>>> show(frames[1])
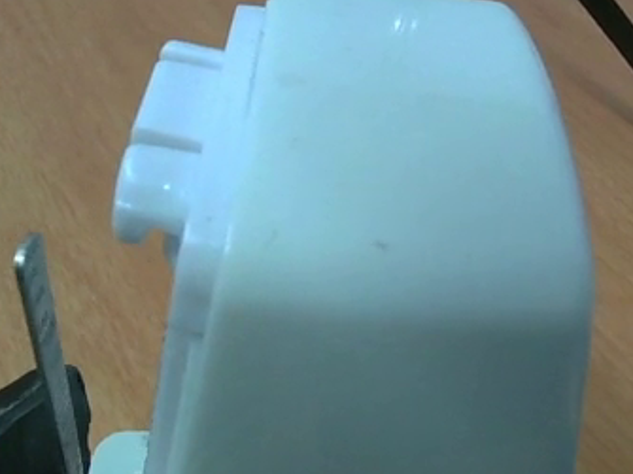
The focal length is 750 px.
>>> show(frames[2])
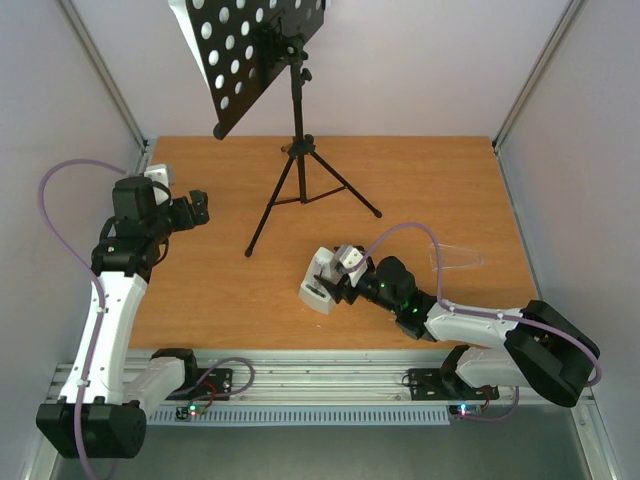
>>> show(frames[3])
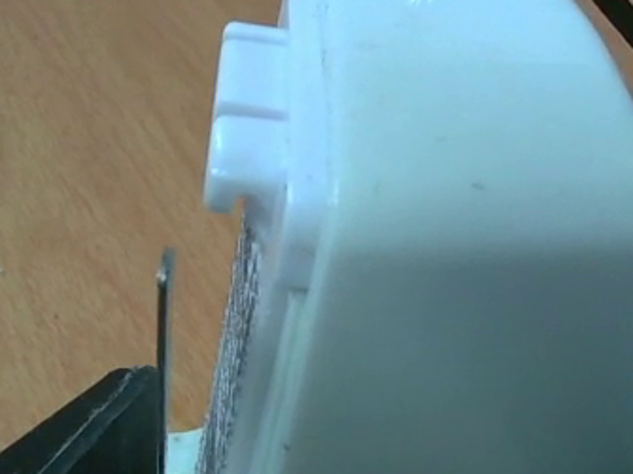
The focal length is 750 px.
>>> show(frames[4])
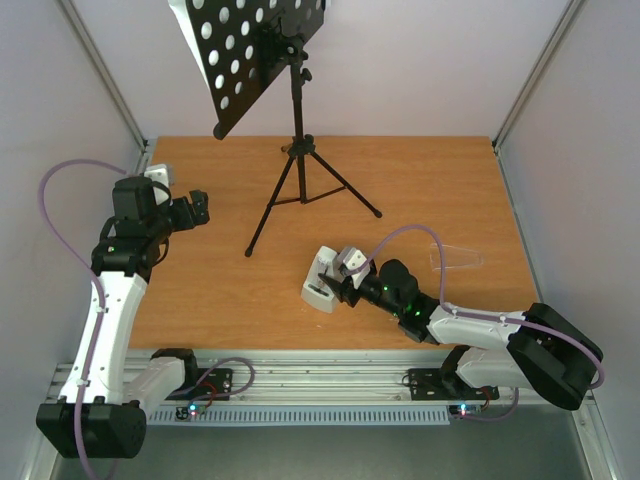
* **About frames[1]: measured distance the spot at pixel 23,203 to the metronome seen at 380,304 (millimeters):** 292
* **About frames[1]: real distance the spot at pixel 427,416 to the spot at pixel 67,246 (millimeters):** 268
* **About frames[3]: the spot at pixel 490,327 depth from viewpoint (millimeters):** 61
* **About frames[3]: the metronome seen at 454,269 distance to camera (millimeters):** 59
